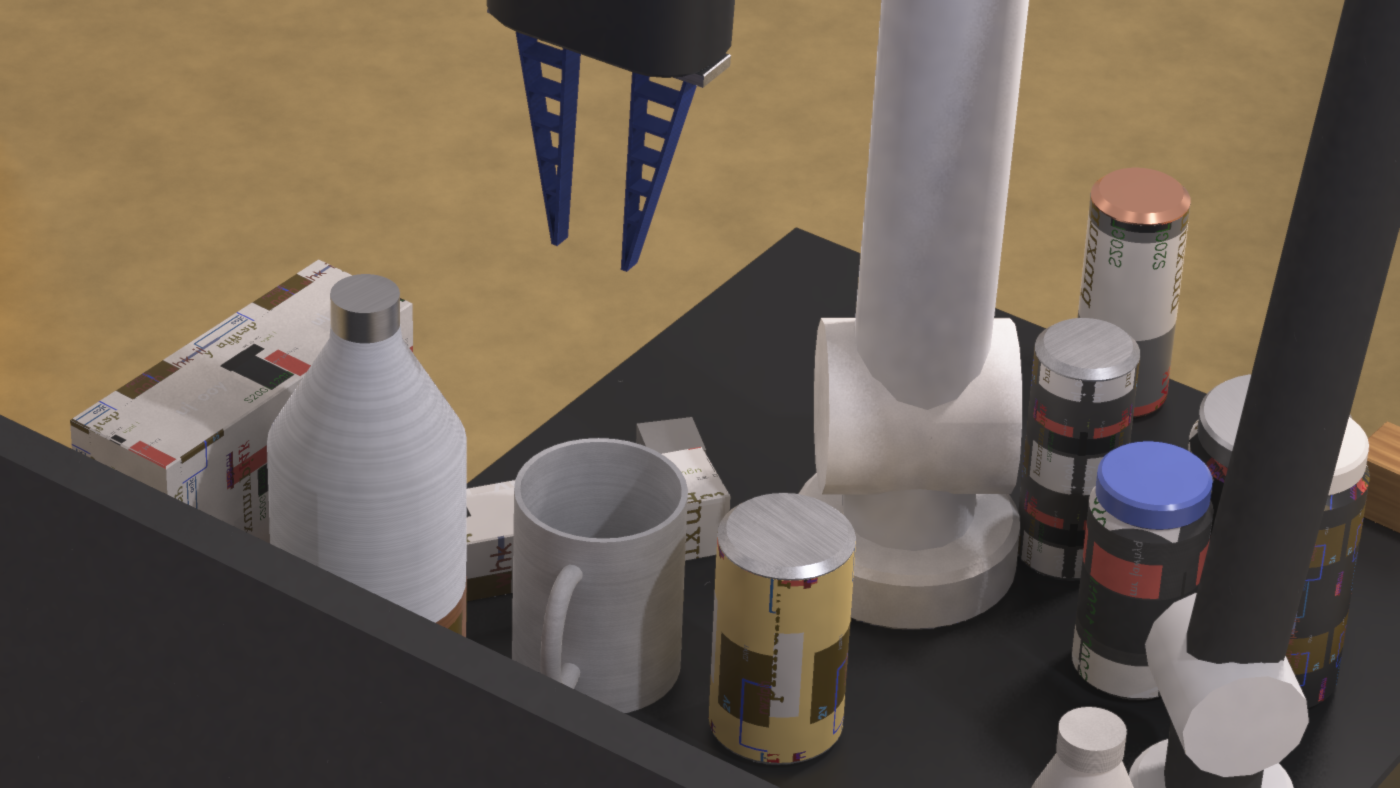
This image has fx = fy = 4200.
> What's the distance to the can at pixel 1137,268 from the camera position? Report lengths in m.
The camera is 2.23 m from the can at pixel 1137,268.
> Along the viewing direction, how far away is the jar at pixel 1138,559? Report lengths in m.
Approximately 2.04 m.
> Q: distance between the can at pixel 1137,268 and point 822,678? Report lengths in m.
That's roughly 0.34 m.
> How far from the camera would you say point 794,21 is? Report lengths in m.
3.82 m from the camera.
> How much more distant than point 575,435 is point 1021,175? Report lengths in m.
Something like 1.36 m.
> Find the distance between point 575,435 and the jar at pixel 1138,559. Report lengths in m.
I get 0.36 m.
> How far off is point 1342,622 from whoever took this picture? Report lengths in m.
Depth: 2.07 m.
